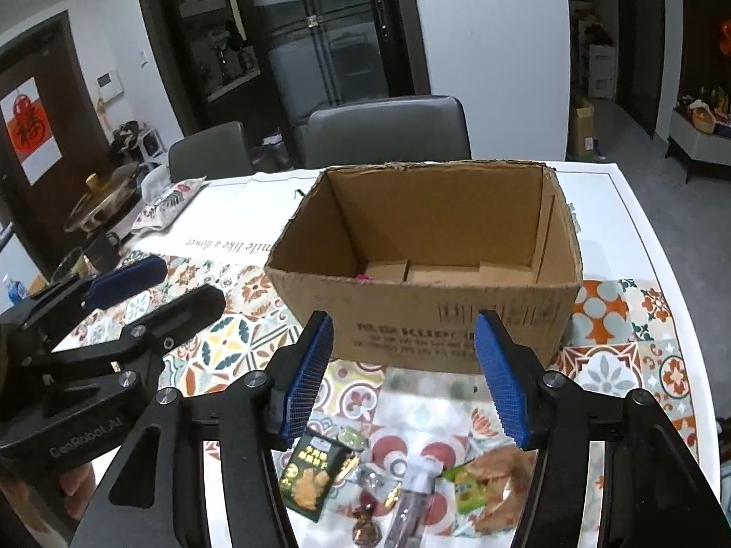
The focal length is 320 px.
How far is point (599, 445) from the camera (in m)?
0.200
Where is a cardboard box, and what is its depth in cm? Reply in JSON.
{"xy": [446, 242], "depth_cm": 36.7}
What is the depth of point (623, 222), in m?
0.406
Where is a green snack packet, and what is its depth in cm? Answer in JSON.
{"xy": [317, 460], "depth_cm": 23.0}
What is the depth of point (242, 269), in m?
0.468
